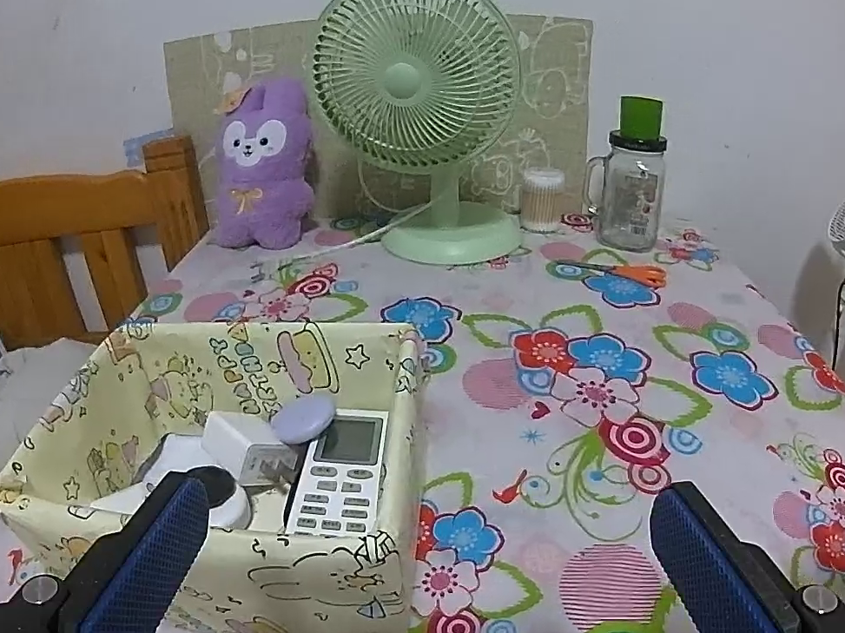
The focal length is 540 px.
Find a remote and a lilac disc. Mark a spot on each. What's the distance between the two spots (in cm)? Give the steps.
Remote: pixel (338, 486), depth ≈ 25.9 cm
Lilac disc: pixel (306, 417), depth ≈ 29.5 cm
Gap across the image ≈ 3.7 cm
Depth gap = 29.5 - 25.9 = 3.6 cm
Total distance = √(gap across the image² + depth gap²) = √(3.7² + 3.6²) = 5.2 cm
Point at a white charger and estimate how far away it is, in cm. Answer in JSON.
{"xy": [237, 443], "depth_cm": 27.5}
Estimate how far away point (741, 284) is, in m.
0.544
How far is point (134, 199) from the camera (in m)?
0.695
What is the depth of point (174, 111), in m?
0.672
